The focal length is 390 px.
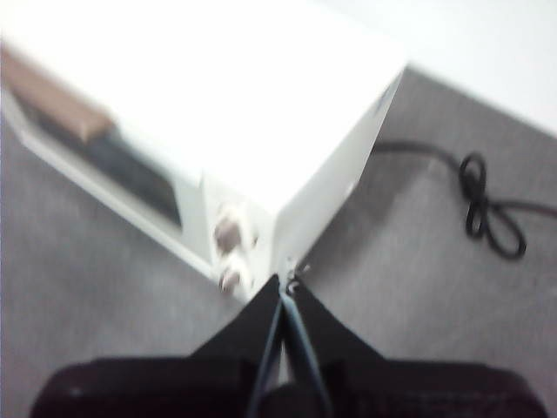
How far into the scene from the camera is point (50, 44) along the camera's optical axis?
1.018 feet

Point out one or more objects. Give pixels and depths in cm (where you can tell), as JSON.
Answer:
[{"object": "looped cord", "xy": [488, 205]}, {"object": "knobs", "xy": [228, 235], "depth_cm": 27.7}]

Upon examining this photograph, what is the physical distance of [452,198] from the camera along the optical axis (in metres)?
0.53

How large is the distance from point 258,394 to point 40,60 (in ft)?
1.10

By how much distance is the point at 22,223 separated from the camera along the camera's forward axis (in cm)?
43.9

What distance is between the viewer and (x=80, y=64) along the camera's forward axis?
30.1cm

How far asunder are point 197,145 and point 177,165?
1.17 inches

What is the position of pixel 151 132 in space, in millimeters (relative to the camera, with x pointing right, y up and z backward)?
(-94, 53, -276)

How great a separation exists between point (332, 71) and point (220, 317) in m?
0.26

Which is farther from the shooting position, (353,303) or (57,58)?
(353,303)

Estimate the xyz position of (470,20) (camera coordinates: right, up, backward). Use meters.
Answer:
(0.274, 0.278, -0.584)

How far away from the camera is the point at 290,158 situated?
0.877 feet

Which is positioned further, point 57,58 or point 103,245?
point 103,245

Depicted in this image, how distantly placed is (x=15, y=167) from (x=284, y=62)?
1.211 ft

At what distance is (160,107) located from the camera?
0.28 meters

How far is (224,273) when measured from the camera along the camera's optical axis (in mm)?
337

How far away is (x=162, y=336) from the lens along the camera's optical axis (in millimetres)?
390

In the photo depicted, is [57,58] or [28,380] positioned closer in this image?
[57,58]
